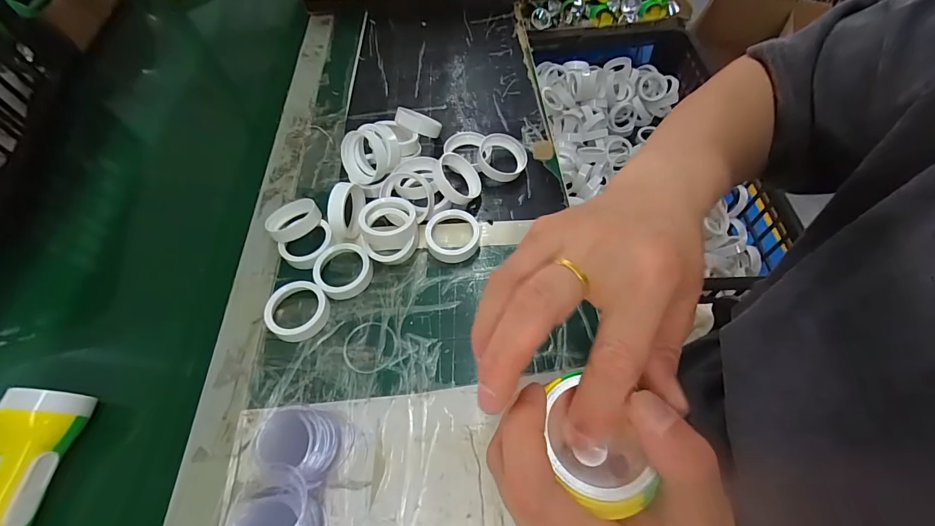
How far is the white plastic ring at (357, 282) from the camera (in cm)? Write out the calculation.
Edge pixels: (312, 272), (373, 272)
Physical size ≈ 5.9 cm
Size in pixels = 373 - 312 = 61 px
Focal length ≈ 390 px
Depth = focal length * physical size / size in pixels = 390 * 5.9 / 61 = 37.7 cm
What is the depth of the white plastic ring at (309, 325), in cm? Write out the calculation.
Edge pixels: (263, 311), (330, 311)
Physical size ≈ 6.0 cm
Size in pixels = 330 - 263 = 67 px
Depth = focal length * physical size / size in pixels = 390 * 6.0 / 67 = 34.9 cm
